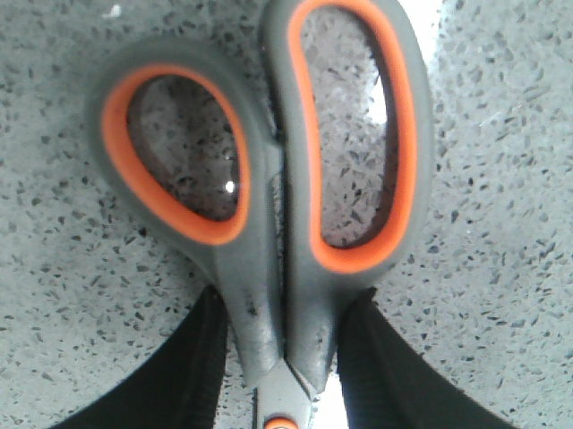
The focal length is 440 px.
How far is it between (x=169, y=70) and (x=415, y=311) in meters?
0.091

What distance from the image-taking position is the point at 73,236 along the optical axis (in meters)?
0.115

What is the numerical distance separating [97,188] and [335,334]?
0.069 metres

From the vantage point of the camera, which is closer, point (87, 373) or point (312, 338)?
point (312, 338)

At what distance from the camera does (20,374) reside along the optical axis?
0.127 m

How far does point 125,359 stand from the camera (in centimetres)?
12.7

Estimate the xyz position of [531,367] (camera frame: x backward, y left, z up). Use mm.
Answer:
(-133, -73, -51)

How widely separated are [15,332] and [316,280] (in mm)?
86

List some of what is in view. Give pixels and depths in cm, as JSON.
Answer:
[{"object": "scissors", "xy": [269, 224], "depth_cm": 9.8}]

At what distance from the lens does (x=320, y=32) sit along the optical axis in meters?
0.102

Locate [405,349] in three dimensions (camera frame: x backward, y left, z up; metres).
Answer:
(-0.085, -0.022, -0.029)

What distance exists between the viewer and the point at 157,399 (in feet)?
0.221

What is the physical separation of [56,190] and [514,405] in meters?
0.146

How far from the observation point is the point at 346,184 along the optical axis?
113 millimetres

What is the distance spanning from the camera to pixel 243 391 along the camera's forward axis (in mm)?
124

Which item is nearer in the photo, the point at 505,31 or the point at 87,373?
the point at 505,31

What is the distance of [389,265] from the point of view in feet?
0.351
